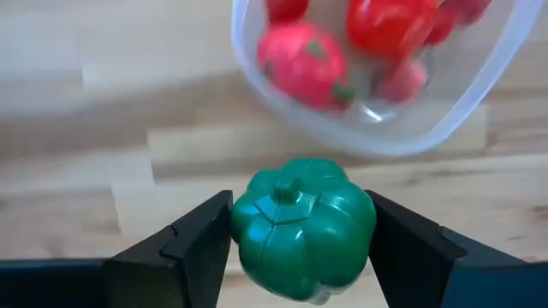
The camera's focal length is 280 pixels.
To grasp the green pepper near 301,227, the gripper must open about 0.043 meters.
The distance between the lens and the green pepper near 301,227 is 0.080 meters.
